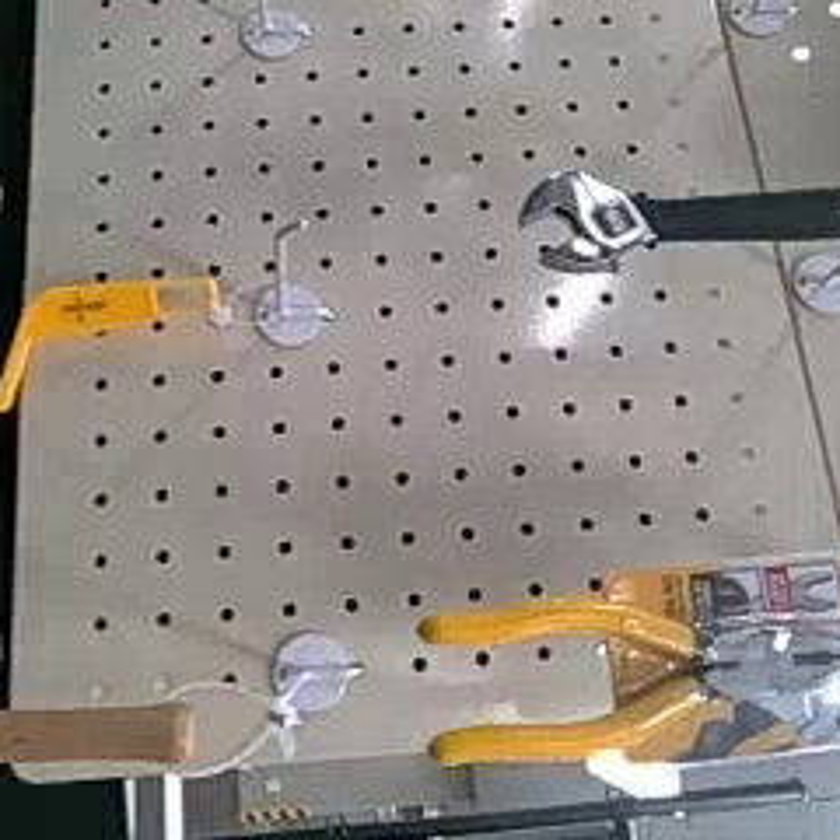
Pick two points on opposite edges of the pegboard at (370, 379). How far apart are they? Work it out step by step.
Real size ≈ 39.1 cm
Opposite edges: (29, 379), (803, 379)
Size in the image = 803 - 29 = 774 px
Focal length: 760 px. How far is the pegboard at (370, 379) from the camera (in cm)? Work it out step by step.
Distance from the camera = focal length × real size / size in the image = 760 × 39.1 / 774 = 38.4 cm
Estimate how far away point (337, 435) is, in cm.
37.2
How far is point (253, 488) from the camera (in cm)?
36.4
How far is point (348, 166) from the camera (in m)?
0.410
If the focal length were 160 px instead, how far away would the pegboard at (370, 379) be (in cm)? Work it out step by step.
Distance from the camera = focal length × real size / size in the image = 160 × 39.1 / 774 = 8.1 cm
